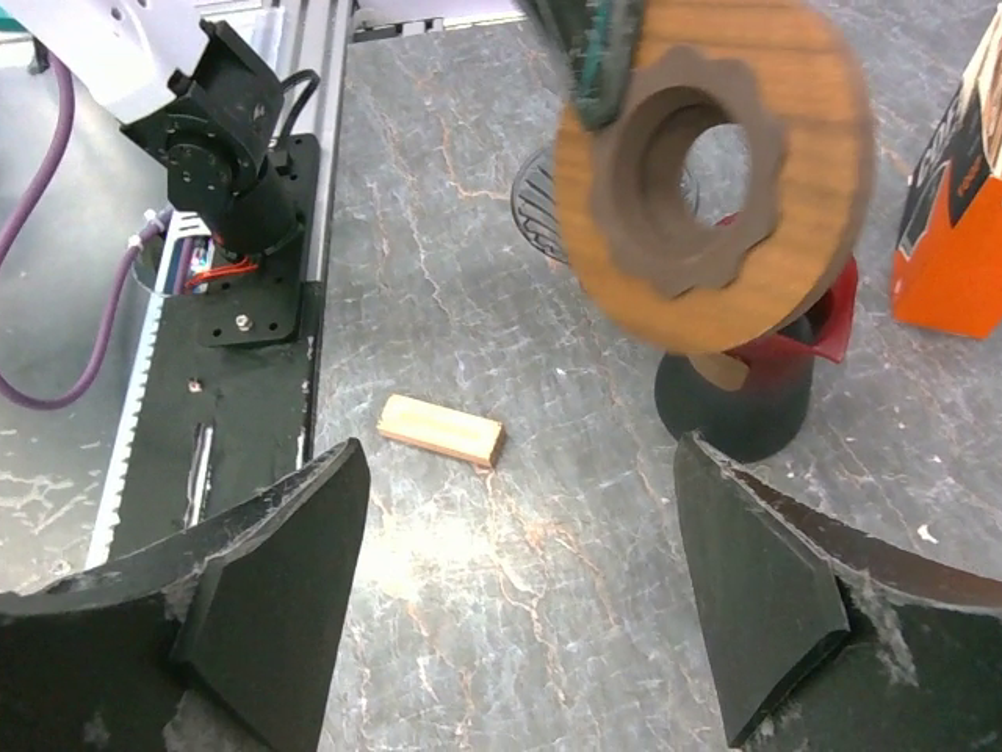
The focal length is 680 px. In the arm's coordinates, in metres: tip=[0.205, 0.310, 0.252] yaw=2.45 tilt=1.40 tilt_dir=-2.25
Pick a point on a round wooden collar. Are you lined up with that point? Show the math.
Round wooden collar: at (744, 63)
Spot straight below the gripper: (557, 631)
Offset right in the picture ≈ 0.059 m
Offset up in the picture ≈ 0.094 m
Picture right, in the arm's axes = (cos(yaw), sin(yaw)) = (cos(2.45), sin(2.45)) = (-0.770, 0.638)
Picture up, in the arm's axes = (-sin(yaw), cos(yaw)) = (-0.638, -0.770)
Move = offset right · picture right + offset up · picture up = 0.059 · (-0.770, 0.638) + 0.094 · (-0.638, -0.770) = (-0.105, -0.035) m
New position = tip + move = (0.205, 0.310) + (-0.105, -0.035) = (0.100, 0.275) m
Length of the move = √((-0.105)² + (-0.035)²) = 0.111 m
Lined up (within 0.02 m)? 0.111 ≥ 0.02, so no
